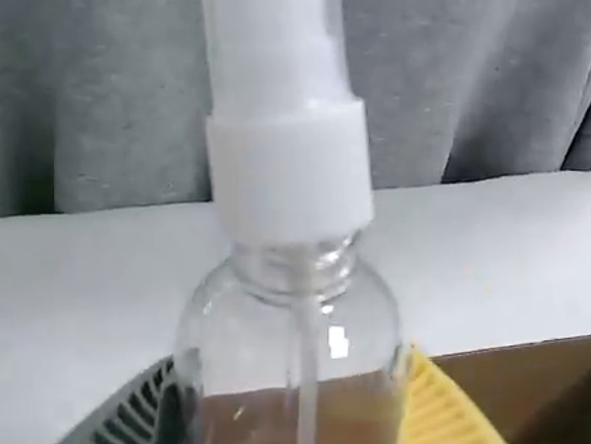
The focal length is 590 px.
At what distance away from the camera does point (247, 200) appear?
91 millimetres

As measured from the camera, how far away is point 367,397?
0.10m

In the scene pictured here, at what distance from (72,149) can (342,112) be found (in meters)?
0.26

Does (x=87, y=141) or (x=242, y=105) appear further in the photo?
(x=87, y=141)

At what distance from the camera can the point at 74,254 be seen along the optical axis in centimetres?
30.5

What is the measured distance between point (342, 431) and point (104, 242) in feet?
0.80

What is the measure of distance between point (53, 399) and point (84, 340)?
0.108 ft

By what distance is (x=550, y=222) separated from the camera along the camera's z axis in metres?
0.34

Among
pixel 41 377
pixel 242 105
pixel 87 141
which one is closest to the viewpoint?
pixel 242 105

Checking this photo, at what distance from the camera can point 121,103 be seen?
0.31 metres

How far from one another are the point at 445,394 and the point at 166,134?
25.2 cm

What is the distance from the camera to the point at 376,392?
0.10 meters

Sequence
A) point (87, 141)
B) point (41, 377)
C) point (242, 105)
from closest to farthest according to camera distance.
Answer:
point (242, 105) → point (41, 377) → point (87, 141)

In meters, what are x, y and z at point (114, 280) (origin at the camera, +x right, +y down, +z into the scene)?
(-0.091, 0.029, 0.292)

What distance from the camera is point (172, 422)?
106 millimetres

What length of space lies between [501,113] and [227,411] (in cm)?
31.9

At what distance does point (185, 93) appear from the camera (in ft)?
1.04

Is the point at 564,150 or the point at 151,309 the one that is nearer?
the point at 151,309

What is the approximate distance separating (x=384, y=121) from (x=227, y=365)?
272 mm

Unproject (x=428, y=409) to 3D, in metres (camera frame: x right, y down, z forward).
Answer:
(0.024, 0.033, 0.105)

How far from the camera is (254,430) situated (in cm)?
10.0

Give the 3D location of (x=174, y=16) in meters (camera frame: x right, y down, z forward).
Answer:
(-0.059, -0.099, 0.292)

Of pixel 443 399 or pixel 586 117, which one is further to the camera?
pixel 586 117
